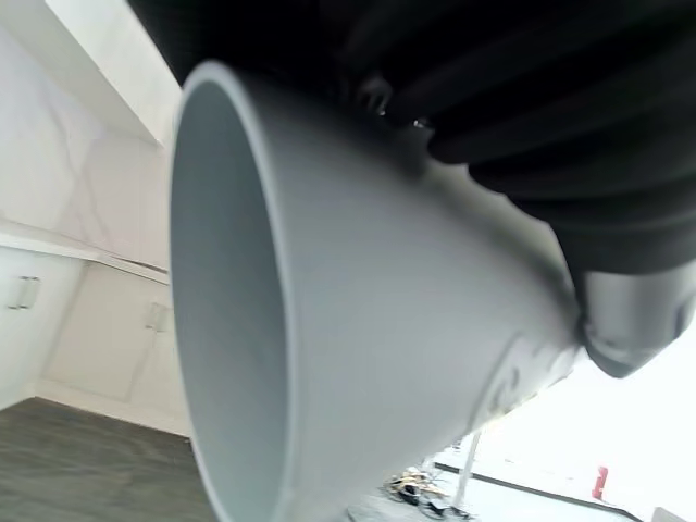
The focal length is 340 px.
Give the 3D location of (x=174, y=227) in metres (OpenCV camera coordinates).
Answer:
(-0.055, -0.016, 0.103)

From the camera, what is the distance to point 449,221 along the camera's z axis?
0.07 meters

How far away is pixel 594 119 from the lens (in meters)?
0.05

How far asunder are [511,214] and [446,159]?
0.088 ft

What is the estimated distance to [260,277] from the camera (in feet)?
0.37

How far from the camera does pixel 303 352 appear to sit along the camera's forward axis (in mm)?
49

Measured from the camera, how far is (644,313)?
0.08m

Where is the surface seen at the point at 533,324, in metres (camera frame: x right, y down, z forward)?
(0.042, 0.011, 0.080)

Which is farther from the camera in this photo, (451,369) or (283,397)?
(283,397)

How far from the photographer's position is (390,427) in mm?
61

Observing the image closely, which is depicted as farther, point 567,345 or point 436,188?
point 567,345

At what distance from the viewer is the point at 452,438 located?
7.6 cm

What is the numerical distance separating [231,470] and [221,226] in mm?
69

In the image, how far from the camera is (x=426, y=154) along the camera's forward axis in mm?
70

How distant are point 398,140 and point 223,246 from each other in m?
0.07

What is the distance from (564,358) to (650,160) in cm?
5.9

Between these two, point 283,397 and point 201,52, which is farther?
point 283,397
